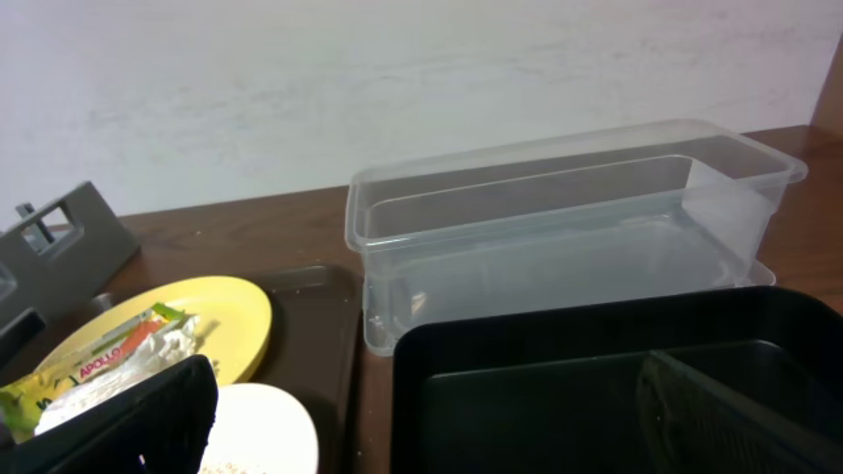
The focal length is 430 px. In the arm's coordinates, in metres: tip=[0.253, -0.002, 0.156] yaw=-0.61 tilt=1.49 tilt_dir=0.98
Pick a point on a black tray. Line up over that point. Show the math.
Black tray: at (514, 395)
Where the gripper would land: below the picture
Offset right in the picture ≈ 0.039 m
Offset up in the picture ≈ 0.128 m
Picture right, in the arm's axes = (cos(yaw), sin(yaw)) = (cos(-0.61), sin(-0.61)) = (0.820, -0.573)
Picture up, in the arm's axes = (-sin(yaw), cos(yaw)) = (0.573, 0.820)
Move = offset right × picture right + offset up × picture up = 0.039 × (0.820, -0.573) + 0.128 × (0.573, 0.820) = (0.105, 0.083) m
Target = tip + move = (0.253, -0.002) + (0.105, 0.083) = (0.358, 0.081) m
Distance to move = √(0.105² + 0.083²) = 0.134 m
Lined up before moving (within 0.02 m)? 0.134 ≥ 0.02, so no
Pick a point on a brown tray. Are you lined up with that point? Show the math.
Brown tray: at (314, 291)
Where the gripper would land: below the picture
Offset right in the picture ≈ -0.127 m
Offset up in the picture ≈ 0.264 m
Picture right, in the arm's axes = (cos(yaw), sin(yaw)) = (cos(-0.61), sin(-0.61)) = (0.820, -0.573)
Picture up, in the arm's axes = (-sin(yaw), cos(yaw)) = (0.573, 0.820)
Move = offset right × picture right + offset up × picture up = -0.127 × (0.820, -0.573) + 0.264 × (0.573, 0.820) = (0.047, 0.289) m
Target = tip + move = (0.253, -0.002) + (0.047, 0.289) = (0.300, 0.287) m
Distance to move = √(0.047² + 0.289²) = 0.293 m
Lined up (within 0.02 m)? 0.293 ≥ 0.02, so no
